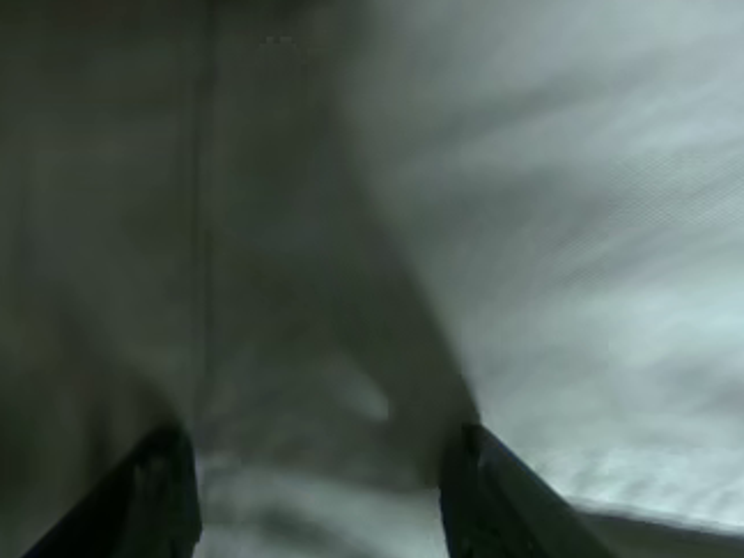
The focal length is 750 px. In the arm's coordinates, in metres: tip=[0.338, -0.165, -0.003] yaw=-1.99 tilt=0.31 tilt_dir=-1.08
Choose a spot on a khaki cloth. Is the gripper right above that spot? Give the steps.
Khaki cloth: at (267, 246)
Going straight down, the gripper lands at: (302, 433)
Gap right in the image ~ -0.005 m
Gap up in the image ~ 0.028 m
Image right, in the arm's axes = (cos(yaw), sin(yaw)) = (cos(-1.99), sin(-1.99)) = (-0.407, -0.913)
Image up, in the arm's axes = (-sin(yaw), cos(yaw)) = (0.913, -0.407)
Move = gap right * image right + gap up * image up = -0.005 * (-0.407, -0.913) + 0.028 * (0.913, -0.407) = (0.028, -0.007) m
Goal = tip + move = (0.338, -0.165) + (0.028, -0.007) = (0.366, -0.172) m
Distance to move = sqrt(0.028**2 + (-0.007)**2) = 0.029 m
Lined up (within 0.02 m)? 0.029 >= 0.02, so no
